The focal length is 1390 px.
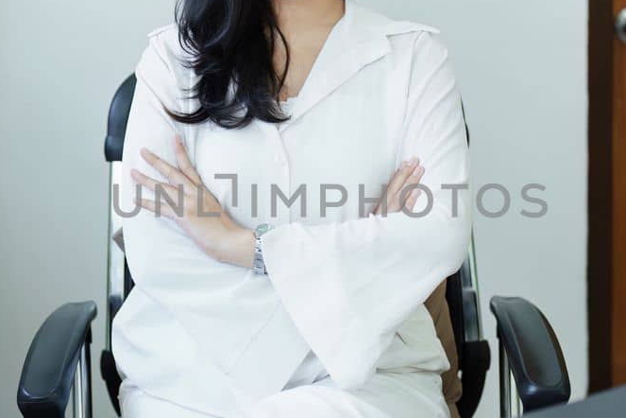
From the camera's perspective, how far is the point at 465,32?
8.60 ft

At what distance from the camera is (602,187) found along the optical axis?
2697mm

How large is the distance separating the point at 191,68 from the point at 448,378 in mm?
575

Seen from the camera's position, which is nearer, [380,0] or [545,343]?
[545,343]

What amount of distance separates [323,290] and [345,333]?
0.06 m

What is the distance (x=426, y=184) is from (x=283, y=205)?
20 centimetres

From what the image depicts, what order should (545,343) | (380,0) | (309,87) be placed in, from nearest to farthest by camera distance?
(545,343) → (309,87) → (380,0)

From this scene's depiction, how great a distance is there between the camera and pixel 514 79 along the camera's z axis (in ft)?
8.64

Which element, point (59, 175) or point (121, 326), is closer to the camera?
point (121, 326)

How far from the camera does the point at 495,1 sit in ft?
8.56

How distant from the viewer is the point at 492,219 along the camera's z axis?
2679mm

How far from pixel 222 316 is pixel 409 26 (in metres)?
0.53

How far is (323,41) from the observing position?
79.9 inches

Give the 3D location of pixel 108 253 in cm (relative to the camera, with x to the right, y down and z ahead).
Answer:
(-34, 7, 229)

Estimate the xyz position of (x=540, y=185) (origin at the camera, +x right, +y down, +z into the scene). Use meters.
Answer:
(0.44, -0.04, 2.67)

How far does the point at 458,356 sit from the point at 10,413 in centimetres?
113

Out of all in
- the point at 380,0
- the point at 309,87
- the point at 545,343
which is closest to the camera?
the point at 545,343

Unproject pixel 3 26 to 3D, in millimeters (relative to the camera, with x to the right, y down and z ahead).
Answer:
(-583, -342, 2620)

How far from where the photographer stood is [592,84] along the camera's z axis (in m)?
2.67

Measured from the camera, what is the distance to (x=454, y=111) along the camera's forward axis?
1975 mm

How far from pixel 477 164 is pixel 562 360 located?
1.07 meters

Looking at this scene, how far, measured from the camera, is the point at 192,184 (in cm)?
189

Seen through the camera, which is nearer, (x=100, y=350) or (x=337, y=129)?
(x=337, y=129)
